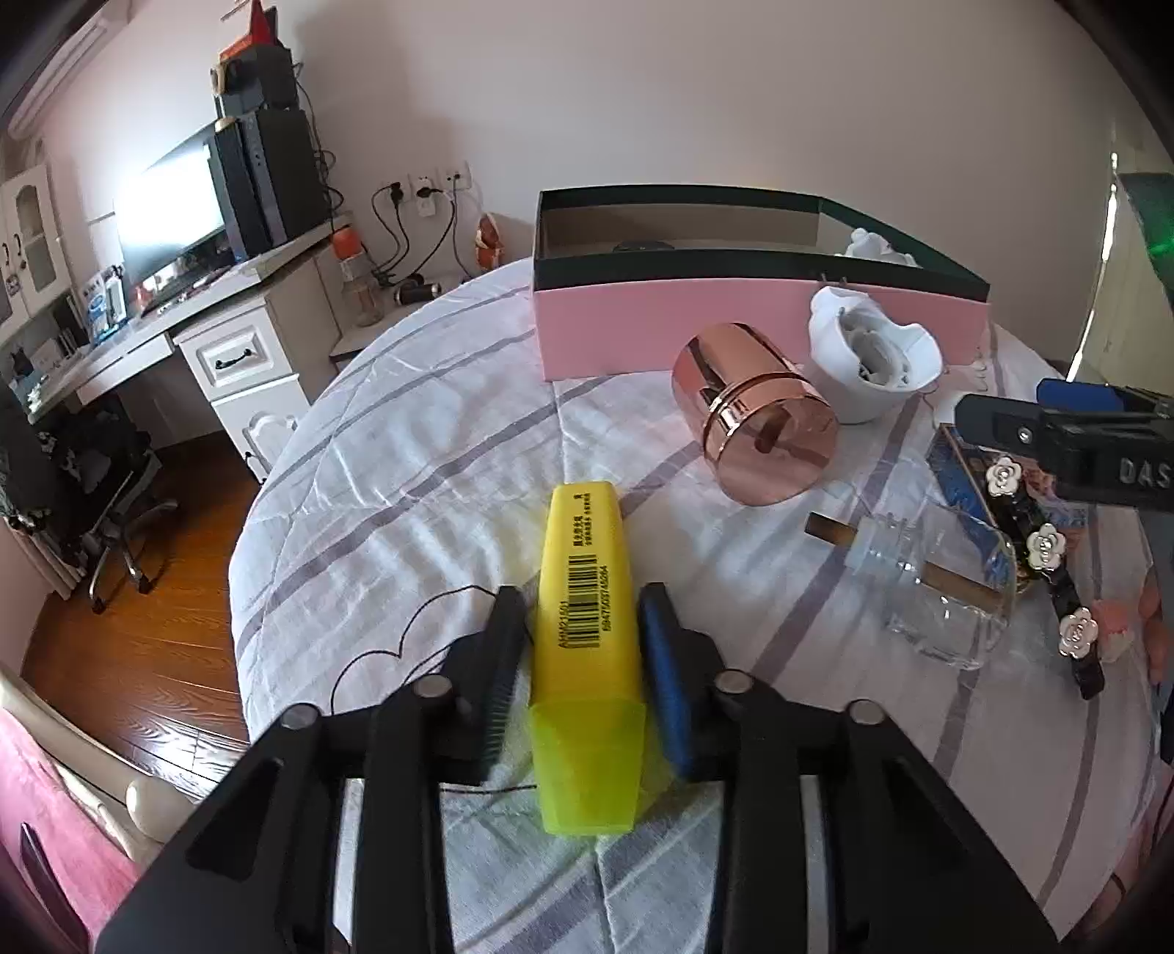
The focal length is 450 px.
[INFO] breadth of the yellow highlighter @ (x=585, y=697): 22 millimetres
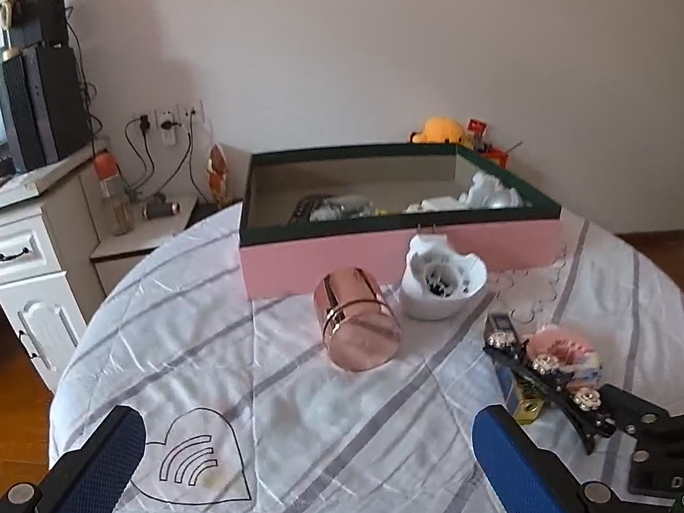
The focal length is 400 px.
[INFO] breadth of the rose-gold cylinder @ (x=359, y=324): 41 millimetres
